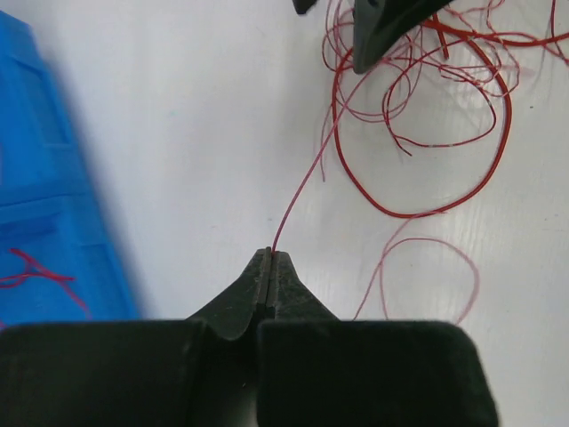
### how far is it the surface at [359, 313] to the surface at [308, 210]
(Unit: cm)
Around 9.6 cm

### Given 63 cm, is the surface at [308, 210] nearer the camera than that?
Yes

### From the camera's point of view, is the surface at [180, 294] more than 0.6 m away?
No

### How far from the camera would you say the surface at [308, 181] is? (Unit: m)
Around 0.289 m

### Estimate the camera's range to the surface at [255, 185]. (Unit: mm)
Around 299 mm

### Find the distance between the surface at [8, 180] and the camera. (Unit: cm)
Around 34.4 cm

